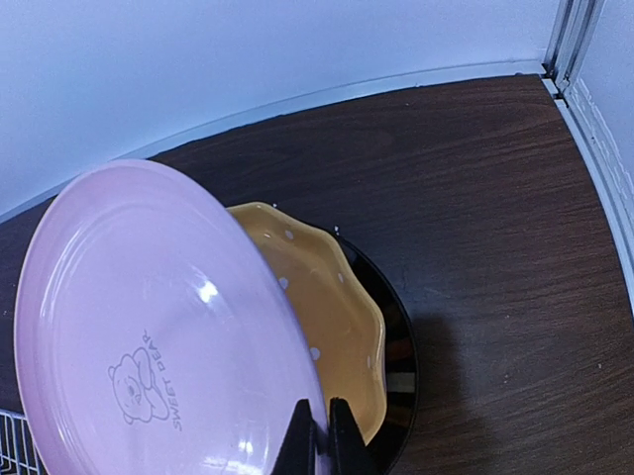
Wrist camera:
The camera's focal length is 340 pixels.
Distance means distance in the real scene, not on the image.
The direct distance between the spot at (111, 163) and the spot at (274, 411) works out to 11.8 centimetres.
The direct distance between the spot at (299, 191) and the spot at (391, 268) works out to 9.9 centimetres.
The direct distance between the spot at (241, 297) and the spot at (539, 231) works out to 21.5 centimetres.
